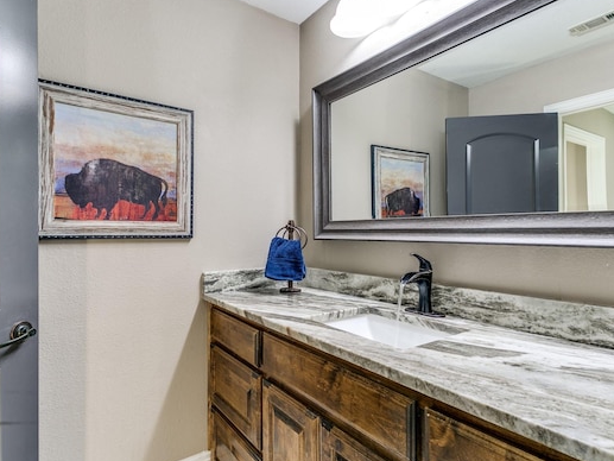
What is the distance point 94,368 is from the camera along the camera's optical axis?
1.52m

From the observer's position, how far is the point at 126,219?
62.3 inches

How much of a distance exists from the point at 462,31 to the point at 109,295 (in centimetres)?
172

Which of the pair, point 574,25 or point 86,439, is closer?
point 574,25

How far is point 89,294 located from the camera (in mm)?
1510

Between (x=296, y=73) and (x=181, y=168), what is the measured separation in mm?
919

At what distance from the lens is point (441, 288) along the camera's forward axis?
132 cm

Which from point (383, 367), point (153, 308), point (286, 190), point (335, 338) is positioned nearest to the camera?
point (383, 367)

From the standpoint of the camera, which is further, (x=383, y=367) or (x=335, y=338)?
(x=335, y=338)

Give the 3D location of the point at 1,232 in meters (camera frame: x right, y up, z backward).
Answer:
(-0.92, -0.01, -1.11)

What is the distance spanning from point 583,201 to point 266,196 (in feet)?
4.68

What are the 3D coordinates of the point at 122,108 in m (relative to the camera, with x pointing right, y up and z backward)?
(-0.79, 0.52, -1.57)

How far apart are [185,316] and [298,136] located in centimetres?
117

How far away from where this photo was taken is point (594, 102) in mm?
973

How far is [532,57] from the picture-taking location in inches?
43.6

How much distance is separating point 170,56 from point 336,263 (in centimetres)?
127

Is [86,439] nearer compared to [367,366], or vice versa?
[367,366]

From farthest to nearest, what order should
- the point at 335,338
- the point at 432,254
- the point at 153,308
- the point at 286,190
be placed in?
1. the point at 286,190
2. the point at 153,308
3. the point at 432,254
4. the point at 335,338

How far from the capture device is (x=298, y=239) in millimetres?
2075

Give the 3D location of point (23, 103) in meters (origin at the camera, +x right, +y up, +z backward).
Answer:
(-0.91, 0.41, -1.19)

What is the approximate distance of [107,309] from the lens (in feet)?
5.08

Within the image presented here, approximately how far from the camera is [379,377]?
0.85m

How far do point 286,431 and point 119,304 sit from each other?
92cm
